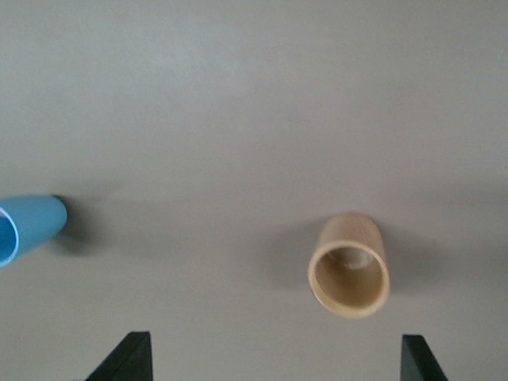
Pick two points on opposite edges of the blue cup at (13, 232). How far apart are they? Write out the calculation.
Actual size ≈ 7.4 cm
Edges: (5, 198), (20, 255)
Size in the image = √((20 − 5)² + (255 − 198)²) = 59 px
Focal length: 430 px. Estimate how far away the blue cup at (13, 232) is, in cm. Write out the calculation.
Depth = focal length × actual size ÷ size in the image = 430 × 7.4 ÷ 59 = 53.9 cm
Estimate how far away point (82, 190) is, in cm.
58.5
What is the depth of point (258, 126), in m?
0.540
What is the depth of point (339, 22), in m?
0.504
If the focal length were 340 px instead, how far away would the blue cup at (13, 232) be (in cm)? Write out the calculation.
Depth = focal length × actual size ÷ size in the image = 340 × 7.4 ÷ 59 = 42.6 cm
